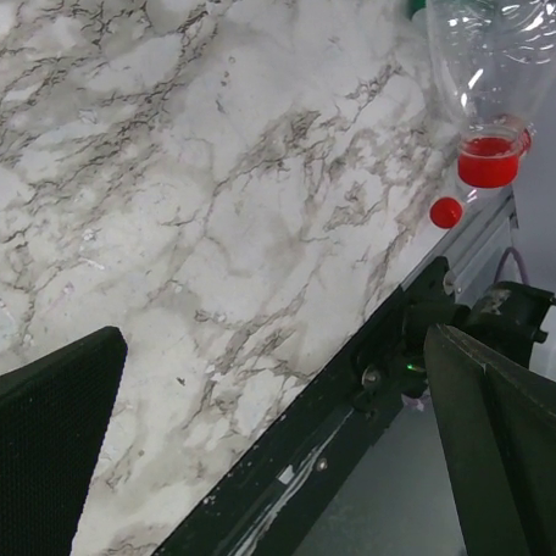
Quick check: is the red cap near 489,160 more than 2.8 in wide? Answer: No
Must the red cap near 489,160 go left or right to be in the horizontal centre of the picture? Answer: Left
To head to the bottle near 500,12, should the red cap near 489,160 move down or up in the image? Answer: Up
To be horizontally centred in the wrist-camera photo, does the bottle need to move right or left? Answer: Left
